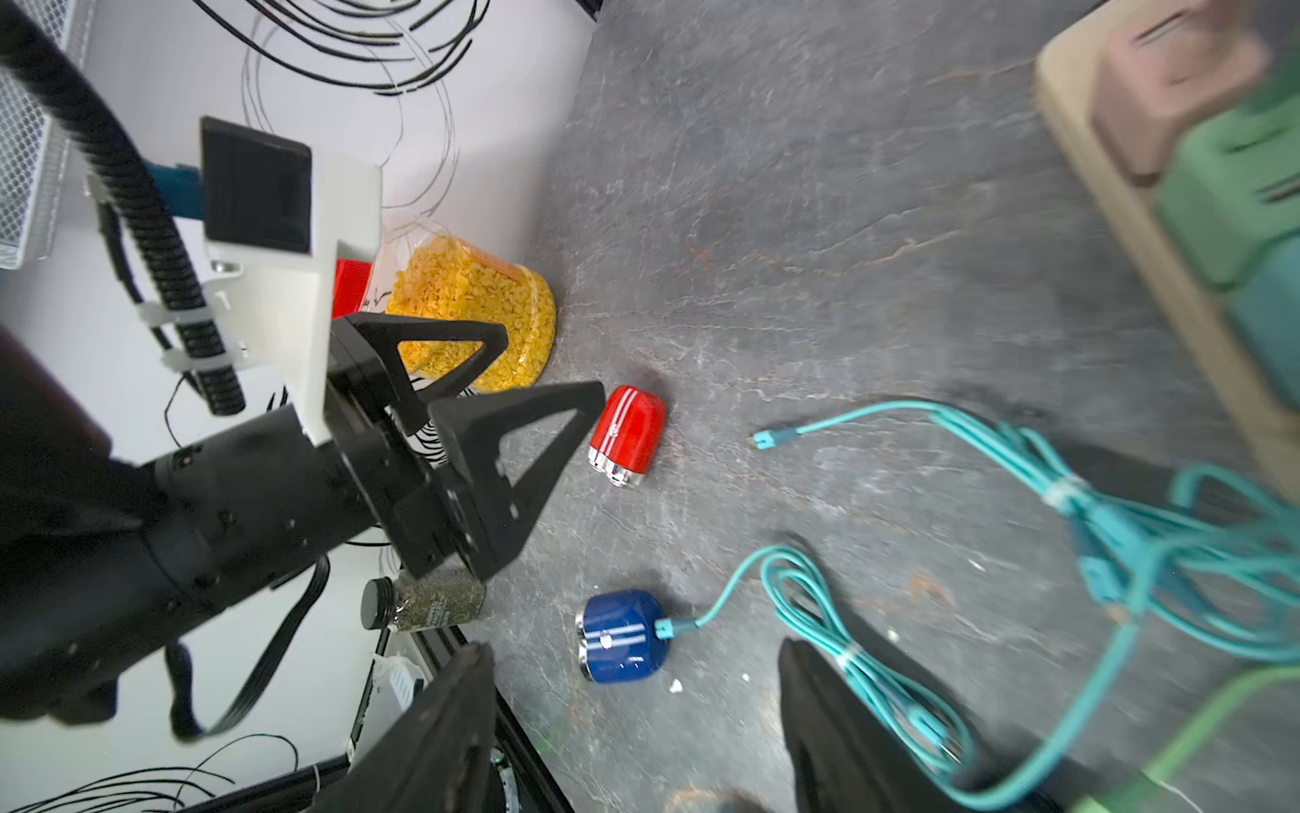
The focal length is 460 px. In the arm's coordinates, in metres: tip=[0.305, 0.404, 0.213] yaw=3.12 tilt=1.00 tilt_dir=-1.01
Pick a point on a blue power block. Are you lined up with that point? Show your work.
Blue power block: pixel (620, 650)
Where the gripper would land if it went straight down: (886, 604)
Error right in the image ≈ -0.165 m
Error up in the image ≈ -0.035 m
Image right, in the arm's axes = (cos(yaw), sin(yaw)) = (cos(3.12), sin(3.12)) = (-1.000, 0.022)
Image up, in the arm's axes = (-sin(yaw), cos(yaw)) = (-0.022, -1.000)
Move = error right × image right + error up × image up = -0.165 × (-1.000, 0.022) + (-0.035) × (-0.022, -1.000) = (0.166, 0.031) m
New position = tip + move = (0.305, 0.404) + (0.166, 0.031) = (0.471, 0.435) m
Distance to move = √(0.166² + 0.031²) = 0.169 m
Lined up (within 0.02 m)? 0.169 ≥ 0.02, so no
